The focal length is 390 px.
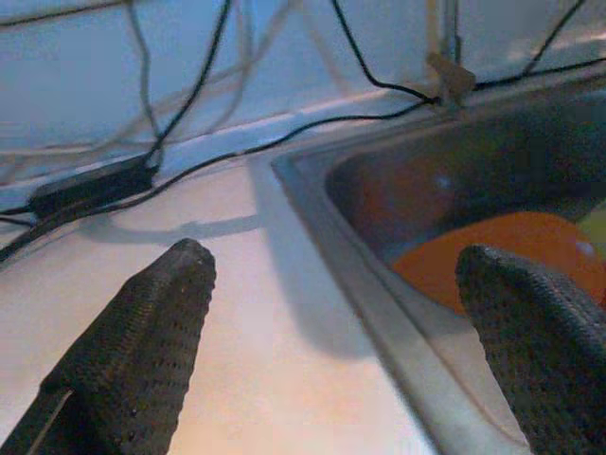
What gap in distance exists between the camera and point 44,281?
1.060 feet

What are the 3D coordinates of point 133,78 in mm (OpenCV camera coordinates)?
(-192, -174, 428)

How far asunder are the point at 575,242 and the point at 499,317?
43.2 cm

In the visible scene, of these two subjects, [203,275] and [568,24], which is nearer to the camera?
[203,275]

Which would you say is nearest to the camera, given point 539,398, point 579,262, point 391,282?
point 539,398

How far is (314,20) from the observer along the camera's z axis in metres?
0.453

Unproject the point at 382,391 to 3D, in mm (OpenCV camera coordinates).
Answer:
(35, 71, 171)

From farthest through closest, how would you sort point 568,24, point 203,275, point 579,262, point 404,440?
point 568,24 → point 579,262 → point 404,440 → point 203,275

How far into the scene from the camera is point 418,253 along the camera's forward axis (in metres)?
0.498

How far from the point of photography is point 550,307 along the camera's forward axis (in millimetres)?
68

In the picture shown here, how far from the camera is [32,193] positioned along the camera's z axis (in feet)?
1.434

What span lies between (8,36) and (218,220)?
0.953 ft

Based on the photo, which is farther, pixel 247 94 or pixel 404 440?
pixel 247 94

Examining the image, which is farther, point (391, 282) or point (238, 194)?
point (238, 194)

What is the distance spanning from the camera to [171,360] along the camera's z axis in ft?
0.243

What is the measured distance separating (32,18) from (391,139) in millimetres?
404

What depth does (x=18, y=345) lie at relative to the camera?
25.5 centimetres

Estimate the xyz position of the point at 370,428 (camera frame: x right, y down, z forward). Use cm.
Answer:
(2.8, 8.1, 15.8)

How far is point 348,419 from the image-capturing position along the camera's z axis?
0.163 meters

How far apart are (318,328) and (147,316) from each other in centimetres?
15.5

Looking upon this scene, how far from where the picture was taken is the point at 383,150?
46.1 centimetres

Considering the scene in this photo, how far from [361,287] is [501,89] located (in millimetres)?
462

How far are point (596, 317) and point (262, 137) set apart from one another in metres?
0.476
